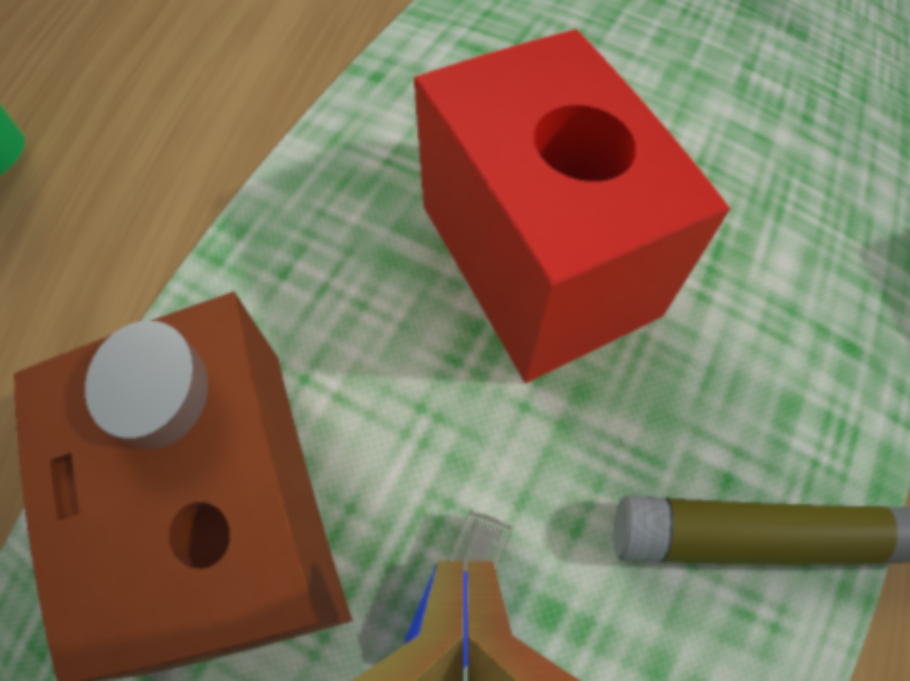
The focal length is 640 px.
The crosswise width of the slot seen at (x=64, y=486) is 0.7 centimetres.
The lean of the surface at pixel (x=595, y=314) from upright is 0°.
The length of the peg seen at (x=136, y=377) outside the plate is 0.9 centimetres.
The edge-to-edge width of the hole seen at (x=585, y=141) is 2.4 centimetres.
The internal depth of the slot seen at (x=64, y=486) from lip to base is 0.4 centimetres.
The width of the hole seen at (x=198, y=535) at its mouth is 1.4 centimetres.
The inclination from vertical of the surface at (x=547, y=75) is 90°.
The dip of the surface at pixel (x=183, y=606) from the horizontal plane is 0°.
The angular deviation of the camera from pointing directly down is 24°.
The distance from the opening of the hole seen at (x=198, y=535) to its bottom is 1.1 centimetres.
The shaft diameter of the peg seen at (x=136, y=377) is 2.7 centimetres.
